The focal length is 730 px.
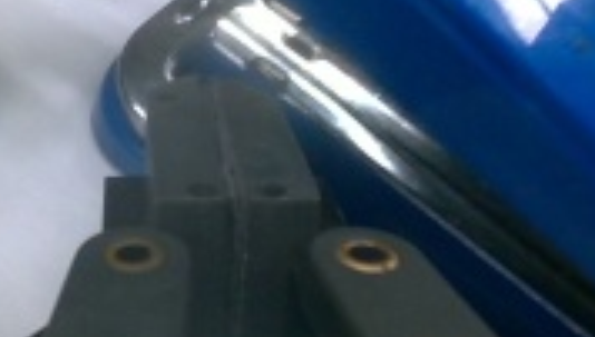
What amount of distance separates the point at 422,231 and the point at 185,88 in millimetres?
38

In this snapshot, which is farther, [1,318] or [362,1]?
[1,318]

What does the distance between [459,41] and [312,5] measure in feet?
0.06

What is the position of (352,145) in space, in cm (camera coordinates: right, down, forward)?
(0.7, -0.3, 10.1)

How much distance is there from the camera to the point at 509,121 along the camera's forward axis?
8.7cm

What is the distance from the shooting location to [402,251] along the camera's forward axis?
0.07 metres

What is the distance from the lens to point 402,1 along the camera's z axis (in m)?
0.08

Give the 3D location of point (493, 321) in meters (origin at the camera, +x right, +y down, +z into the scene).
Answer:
(0.023, 0.019, 0.099)

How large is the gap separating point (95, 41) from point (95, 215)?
0.124 ft

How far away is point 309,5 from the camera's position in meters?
0.09

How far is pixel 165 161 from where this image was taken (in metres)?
0.08

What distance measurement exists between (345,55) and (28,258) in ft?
0.20

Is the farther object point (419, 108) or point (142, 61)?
point (142, 61)

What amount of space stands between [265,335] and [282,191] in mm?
15

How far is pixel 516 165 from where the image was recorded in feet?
0.30

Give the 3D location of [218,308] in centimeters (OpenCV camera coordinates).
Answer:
(-0.8, 1.4, 7.5)

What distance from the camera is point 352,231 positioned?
7.4 centimetres

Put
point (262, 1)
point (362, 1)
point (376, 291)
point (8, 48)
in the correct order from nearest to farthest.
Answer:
point (376, 291), point (362, 1), point (262, 1), point (8, 48)

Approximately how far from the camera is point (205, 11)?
4.69 inches

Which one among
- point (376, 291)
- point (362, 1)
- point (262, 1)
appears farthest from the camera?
point (262, 1)

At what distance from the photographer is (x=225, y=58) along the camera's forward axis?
0.10 metres

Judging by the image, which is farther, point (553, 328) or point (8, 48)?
point (8, 48)
